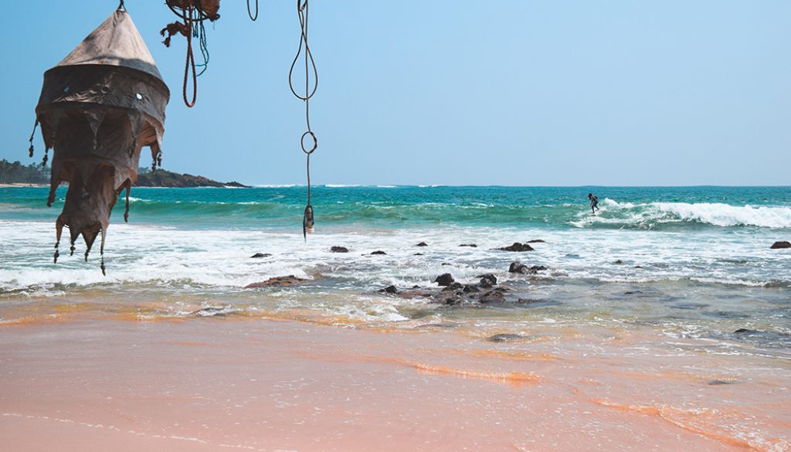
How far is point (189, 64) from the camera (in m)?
2.602
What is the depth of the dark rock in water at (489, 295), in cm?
848.4
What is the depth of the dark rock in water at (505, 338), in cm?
597.7
